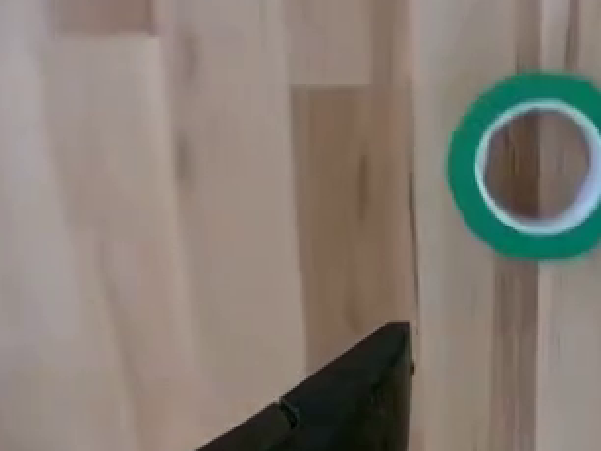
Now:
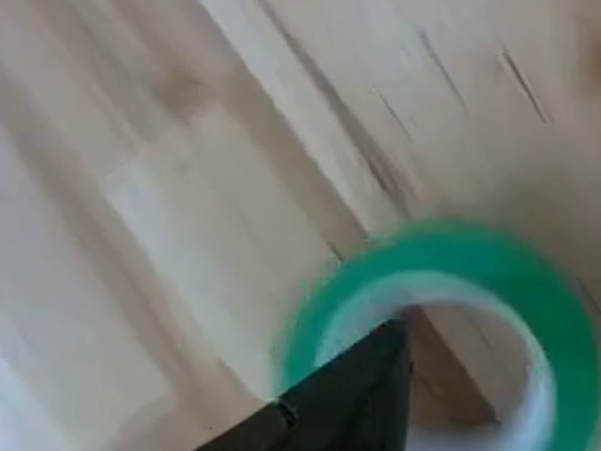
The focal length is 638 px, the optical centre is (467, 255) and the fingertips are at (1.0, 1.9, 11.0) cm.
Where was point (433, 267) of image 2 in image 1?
[566, 100]
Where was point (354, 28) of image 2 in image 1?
out of view
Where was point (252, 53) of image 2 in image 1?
out of view
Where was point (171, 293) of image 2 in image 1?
[408, 24]
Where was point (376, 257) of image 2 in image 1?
[537, 80]
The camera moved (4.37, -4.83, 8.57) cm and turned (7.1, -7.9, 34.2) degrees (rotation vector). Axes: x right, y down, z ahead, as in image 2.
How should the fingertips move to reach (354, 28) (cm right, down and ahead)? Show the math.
Match in image 1: out of view, so can't triangulate
Depth ≈ 14.1 cm
Right of the camera = (x - centre x) · depth / focal length = (354 - 467) · 14.1 / 638 = -2.5 cm
Down from the camera = (y - centre y) · depth / focal length = (28 - 255) · 14.1 / 638 = -5.0 cm
Offset = (right, down, depth) - fingertips = (-2.5, -5.0, 14.1) - (1.0, 1.9, 11.0) = (-3.5, -6.9, 3.1) cm
Between the fingers? no
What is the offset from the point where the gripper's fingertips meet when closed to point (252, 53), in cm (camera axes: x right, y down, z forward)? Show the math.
Match in image 1: out of view, so can't triangulate
Depth ≈ 14.2 cm
Right of the camera = (x - centre x) · depth / focal length = (252 - 467) · 14.2 / 638 = -4.8 cm
Down from the camera = (y - centre y) · depth / focal length = (53 - 255) · 14.2 / 638 = -4.5 cm
Offset = (right, down, depth) - fingertips = (-4.8, -4.5, 14.2) - (1.0, 1.9, 11.0) = (-5.8, -6.4, 3.2) cm
Between the fingers? no
